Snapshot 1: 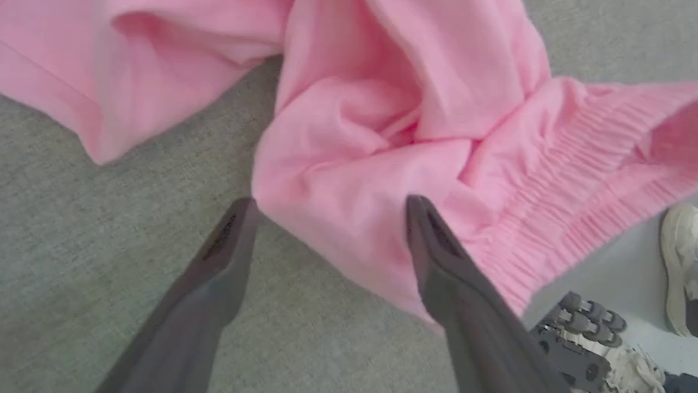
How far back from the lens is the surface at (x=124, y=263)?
approx. 11.7 cm
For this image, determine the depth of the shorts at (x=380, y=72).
approx. 12.4 cm
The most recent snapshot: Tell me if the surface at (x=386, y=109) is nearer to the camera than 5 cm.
no
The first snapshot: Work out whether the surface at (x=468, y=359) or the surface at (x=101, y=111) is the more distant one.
the surface at (x=101, y=111)
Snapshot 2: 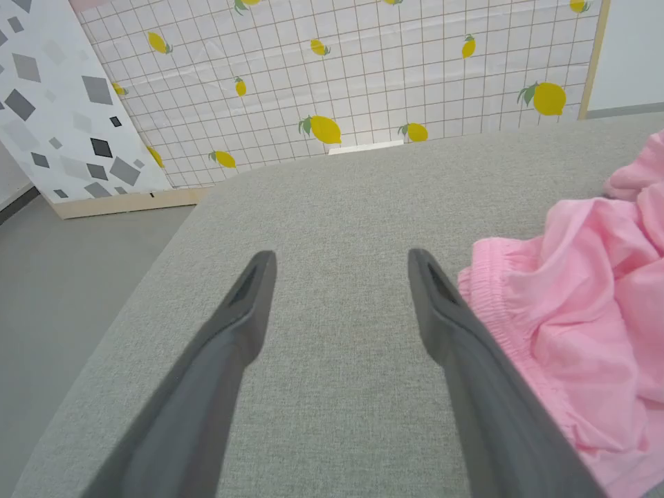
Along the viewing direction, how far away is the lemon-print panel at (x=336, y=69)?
approx. 84.2 cm
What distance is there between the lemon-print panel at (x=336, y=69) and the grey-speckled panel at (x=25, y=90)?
approx. 94.9 cm
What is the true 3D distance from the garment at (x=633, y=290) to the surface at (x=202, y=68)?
approx. 99.9 cm
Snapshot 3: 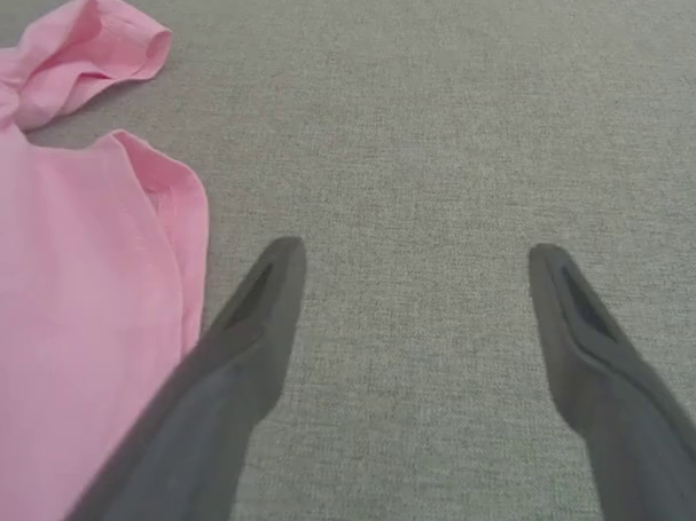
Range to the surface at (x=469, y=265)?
approx. 19.3 cm
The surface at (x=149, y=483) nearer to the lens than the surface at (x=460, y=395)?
yes
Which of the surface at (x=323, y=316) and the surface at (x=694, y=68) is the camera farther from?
the surface at (x=694, y=68)
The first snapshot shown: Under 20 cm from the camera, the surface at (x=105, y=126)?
yes
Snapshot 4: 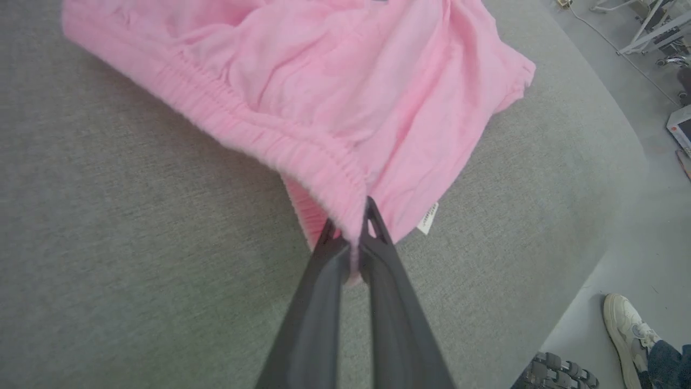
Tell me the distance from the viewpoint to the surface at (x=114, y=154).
approx. 11.7 cm
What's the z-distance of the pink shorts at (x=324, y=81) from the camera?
approx. 15.2 cm
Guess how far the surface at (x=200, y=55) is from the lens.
approx. 12.5 cm
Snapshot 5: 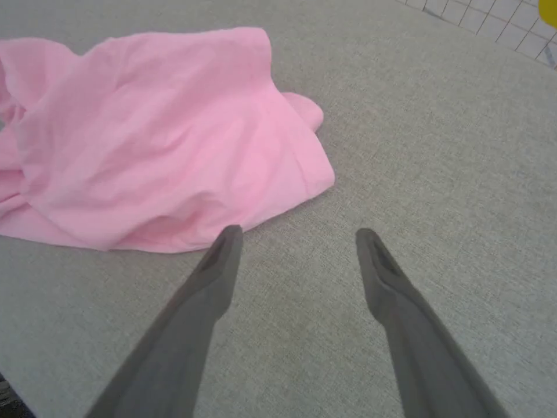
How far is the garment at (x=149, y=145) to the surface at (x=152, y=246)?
approx. 6.8 cm
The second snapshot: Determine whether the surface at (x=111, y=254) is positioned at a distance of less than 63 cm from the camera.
no
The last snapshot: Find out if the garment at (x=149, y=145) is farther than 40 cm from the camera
no
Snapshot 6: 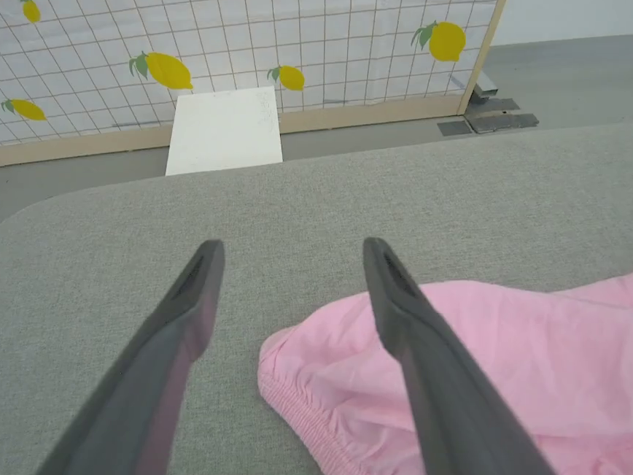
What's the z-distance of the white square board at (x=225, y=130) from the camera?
approx. 69.5 cm
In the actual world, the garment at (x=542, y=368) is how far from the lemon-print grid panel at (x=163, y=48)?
approx. 76.7 cm
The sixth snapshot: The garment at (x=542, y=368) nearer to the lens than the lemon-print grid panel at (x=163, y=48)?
yes
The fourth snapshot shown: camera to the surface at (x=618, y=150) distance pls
approx. 34.3 cm
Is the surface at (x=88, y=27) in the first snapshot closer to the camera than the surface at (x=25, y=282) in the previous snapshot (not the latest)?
yes
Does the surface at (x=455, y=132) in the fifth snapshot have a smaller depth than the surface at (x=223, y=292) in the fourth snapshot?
no
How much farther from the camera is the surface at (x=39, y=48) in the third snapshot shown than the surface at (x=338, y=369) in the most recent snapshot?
4.6 cm
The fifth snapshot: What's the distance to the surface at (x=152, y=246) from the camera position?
approx. 19.5 cm
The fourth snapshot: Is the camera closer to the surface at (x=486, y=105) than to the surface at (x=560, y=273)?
yes
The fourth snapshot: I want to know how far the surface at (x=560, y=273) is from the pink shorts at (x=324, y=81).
approx. 25.8 cm
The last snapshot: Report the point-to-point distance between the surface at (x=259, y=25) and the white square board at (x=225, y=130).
approx. 21.2 cm
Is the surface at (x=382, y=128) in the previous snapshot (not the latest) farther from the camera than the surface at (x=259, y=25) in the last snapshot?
no
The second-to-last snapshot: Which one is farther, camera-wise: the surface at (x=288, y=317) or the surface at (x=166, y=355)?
the surface at (x=288, y=317)
